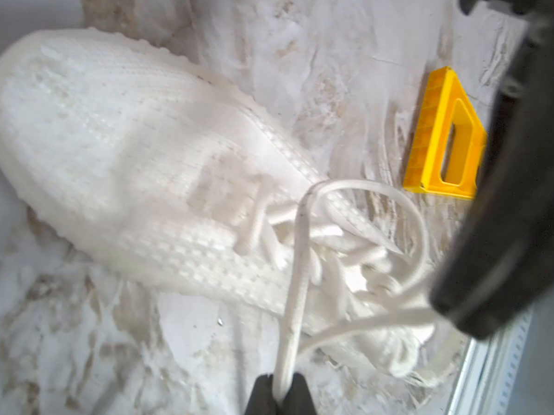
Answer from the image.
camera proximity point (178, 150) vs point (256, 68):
point (178, 150)
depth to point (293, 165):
5.7 inches
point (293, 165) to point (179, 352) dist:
4.0 inches
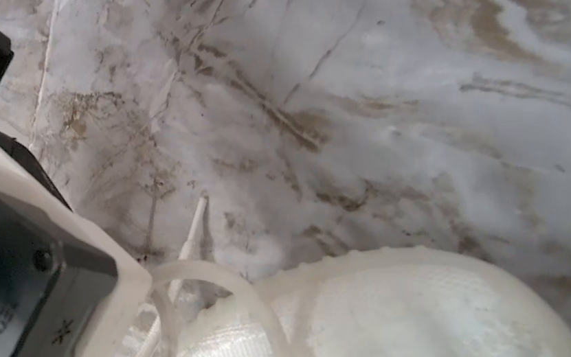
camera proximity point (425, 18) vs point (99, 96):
point (425, 18)
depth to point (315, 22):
8.1 inches
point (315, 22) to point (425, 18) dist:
1.5 inches
